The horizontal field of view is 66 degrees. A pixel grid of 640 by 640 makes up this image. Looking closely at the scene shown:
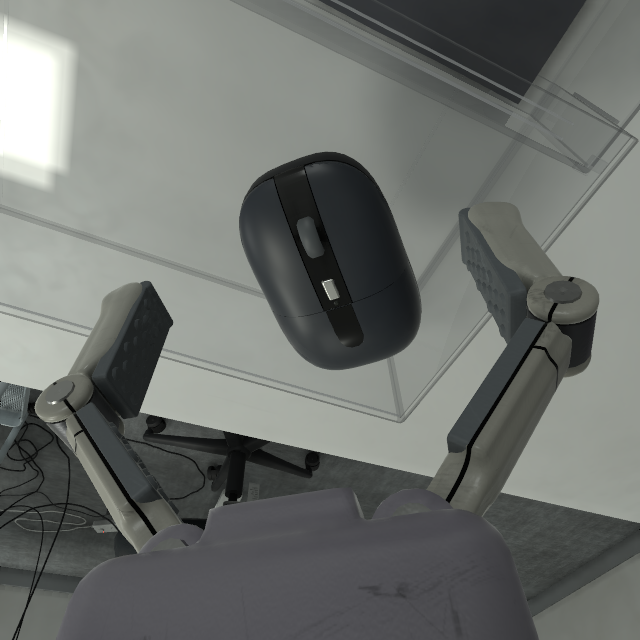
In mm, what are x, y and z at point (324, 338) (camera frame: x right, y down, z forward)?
(2, 8, 202)

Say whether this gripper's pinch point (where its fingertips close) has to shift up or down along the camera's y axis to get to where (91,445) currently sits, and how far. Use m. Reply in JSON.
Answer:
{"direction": "down", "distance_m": 0.034}

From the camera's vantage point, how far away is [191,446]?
1.679 meters

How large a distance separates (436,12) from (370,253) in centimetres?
12.9

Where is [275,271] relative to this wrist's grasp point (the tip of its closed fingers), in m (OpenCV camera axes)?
(-0.013, -0.007, 0.058)

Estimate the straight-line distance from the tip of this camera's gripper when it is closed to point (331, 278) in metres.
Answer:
0.057

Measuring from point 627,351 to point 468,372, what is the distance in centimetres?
12.1

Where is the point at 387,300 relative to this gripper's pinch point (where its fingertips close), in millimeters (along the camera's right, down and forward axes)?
(30, 3, 64)

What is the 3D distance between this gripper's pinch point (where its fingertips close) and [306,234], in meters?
0.050

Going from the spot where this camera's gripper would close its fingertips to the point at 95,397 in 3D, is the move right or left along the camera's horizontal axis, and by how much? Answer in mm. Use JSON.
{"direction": "left", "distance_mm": 44}

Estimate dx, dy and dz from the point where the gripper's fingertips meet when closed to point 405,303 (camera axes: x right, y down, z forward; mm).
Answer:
(38, 4, 70)

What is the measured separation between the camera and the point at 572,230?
0.311 m

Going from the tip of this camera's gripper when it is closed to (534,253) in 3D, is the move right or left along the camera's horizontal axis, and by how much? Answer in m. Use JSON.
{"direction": "right", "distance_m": 0.048}

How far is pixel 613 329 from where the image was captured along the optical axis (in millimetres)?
364

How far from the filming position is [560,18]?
0.750 feet

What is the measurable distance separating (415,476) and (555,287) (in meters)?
2.075

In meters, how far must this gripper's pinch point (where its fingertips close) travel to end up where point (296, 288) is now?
0.060

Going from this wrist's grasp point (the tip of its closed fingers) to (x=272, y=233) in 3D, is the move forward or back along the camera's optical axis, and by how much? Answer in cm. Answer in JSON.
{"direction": "forward", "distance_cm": 5.1}

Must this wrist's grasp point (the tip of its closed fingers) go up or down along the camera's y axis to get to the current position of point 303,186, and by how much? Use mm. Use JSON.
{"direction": "up", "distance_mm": 36}

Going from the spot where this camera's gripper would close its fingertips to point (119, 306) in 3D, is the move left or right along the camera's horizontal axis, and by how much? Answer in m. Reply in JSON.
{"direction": "left", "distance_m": 0.047}
